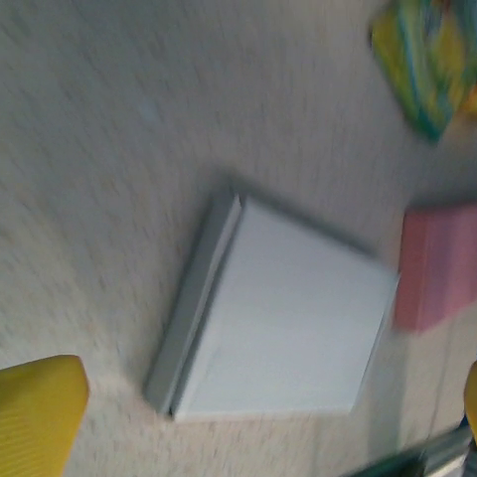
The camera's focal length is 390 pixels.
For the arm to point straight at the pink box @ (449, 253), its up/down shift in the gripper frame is 13.8 cm down.
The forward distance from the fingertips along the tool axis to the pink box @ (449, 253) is 31.1 cm.
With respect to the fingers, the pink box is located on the right.
